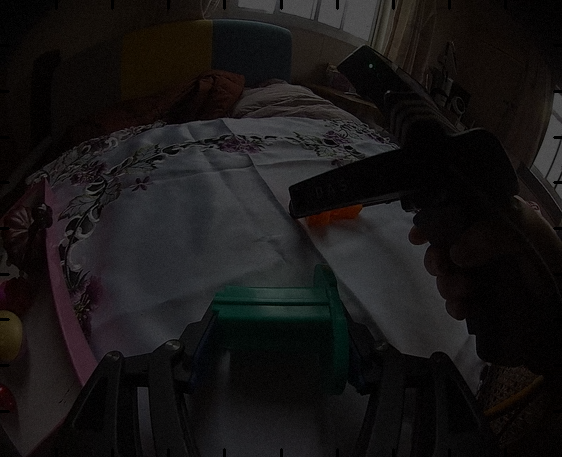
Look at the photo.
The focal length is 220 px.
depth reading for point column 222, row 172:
9 inches
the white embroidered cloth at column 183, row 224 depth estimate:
7 inches
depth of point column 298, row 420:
3 inches
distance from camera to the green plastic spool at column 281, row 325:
4 inches
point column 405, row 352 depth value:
5 inches
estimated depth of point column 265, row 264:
6 inches
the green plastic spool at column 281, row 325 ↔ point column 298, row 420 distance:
2 inches
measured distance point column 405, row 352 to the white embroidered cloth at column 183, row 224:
8 inches
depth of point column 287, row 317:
4 inches
